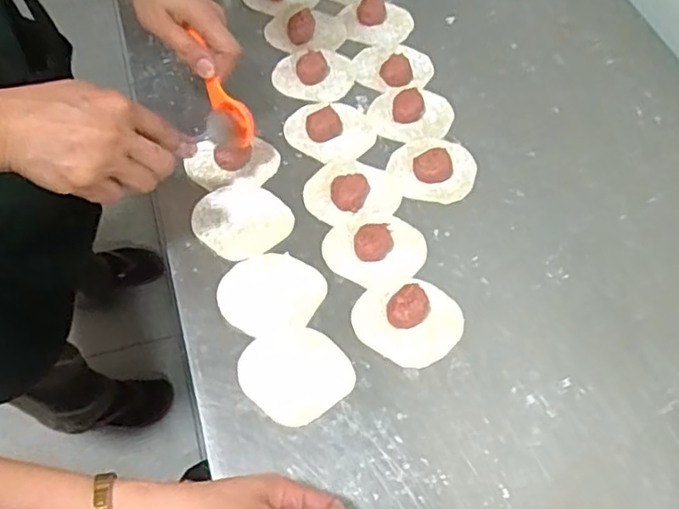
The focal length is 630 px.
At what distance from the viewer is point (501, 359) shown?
515mm

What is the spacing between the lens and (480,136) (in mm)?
647

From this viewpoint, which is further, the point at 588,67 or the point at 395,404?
the point at 588,67

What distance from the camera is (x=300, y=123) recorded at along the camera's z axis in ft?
2.09

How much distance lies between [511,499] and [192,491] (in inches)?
9.14

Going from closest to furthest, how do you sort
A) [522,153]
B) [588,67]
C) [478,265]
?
[478,265] → [522,153] → [588,67]

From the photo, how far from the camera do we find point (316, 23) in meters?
0.71

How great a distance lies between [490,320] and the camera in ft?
1.75

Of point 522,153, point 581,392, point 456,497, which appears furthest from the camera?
point 522,153

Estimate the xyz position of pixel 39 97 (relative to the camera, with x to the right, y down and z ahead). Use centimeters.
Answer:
(-20.9, -10.9, 44.0)

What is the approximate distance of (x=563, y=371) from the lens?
0.51 metres

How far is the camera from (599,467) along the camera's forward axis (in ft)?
1.55

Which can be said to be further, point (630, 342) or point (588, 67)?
point (588, 67)

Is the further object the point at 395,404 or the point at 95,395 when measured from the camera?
the point at 95,395

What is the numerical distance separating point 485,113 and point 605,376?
29.6cm

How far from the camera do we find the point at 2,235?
0.59 meters

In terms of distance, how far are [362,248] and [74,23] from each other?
1491 mm

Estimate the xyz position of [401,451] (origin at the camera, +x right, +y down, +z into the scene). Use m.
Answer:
(0.046, 0.148, 0.475)

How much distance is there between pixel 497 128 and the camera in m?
0.66

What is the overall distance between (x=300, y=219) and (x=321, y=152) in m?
0.09

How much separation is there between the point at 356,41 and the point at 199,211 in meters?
0.28

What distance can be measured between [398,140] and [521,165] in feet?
0.41

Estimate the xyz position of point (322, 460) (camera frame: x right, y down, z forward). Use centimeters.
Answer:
(-1.3, 15.2, 46.7)
